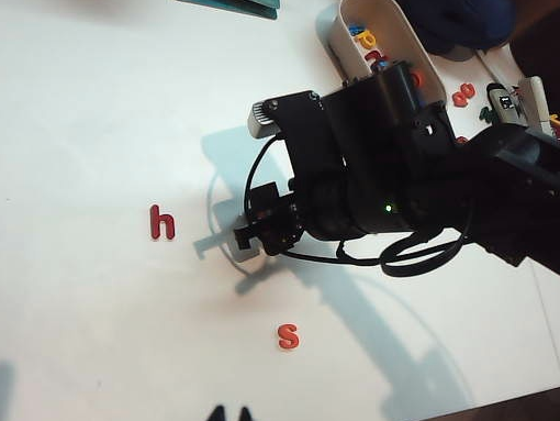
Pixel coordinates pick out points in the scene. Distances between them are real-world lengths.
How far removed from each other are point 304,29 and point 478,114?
0.295 meters

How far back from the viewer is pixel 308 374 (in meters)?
0.478

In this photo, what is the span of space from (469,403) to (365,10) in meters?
0.498

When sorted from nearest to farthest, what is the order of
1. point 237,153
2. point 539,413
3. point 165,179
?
1. point 165,179
2. point 237,153
3. point 539,413

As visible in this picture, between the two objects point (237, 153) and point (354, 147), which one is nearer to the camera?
point (354, 147)

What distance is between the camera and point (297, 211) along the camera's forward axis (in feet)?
1.359

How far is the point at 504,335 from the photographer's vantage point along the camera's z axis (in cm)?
61.5

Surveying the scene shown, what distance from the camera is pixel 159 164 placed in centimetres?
48.1

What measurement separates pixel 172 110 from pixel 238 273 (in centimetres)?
17.8

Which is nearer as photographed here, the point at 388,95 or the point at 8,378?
the point at 388,95

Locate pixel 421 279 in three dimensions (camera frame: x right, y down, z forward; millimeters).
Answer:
(166, 81, 584)

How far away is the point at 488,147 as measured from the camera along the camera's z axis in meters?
0.283

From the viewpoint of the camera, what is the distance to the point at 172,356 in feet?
1.398

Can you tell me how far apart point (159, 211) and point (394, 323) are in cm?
28.0

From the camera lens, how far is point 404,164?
0.314 m

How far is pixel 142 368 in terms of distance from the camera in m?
0.412

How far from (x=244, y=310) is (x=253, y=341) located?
0.097 ft

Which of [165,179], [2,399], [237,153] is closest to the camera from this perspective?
[2,399]

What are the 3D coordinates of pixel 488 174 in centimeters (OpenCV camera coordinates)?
(11.3, -2.0, 27.2)

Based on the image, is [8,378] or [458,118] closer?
[8,378]

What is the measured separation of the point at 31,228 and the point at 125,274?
0.084m

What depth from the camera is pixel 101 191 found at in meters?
0.447

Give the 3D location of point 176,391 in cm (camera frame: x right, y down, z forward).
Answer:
(-8.8, 15.3, 41.7)
